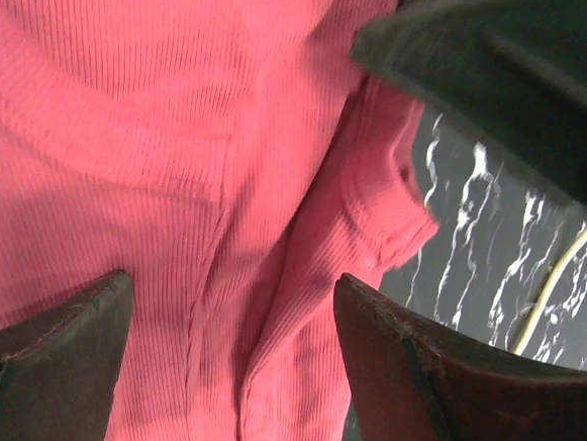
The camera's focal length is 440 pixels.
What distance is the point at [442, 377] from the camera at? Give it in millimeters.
around 75 millimeters
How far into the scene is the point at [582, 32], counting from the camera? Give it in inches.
around 4.3 inches
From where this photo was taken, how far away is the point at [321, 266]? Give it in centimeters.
around 16.9 centimeters
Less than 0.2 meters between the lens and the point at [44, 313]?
yes
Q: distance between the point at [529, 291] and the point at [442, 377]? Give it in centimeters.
around 29.1 centimeters
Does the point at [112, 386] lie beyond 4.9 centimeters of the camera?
yes
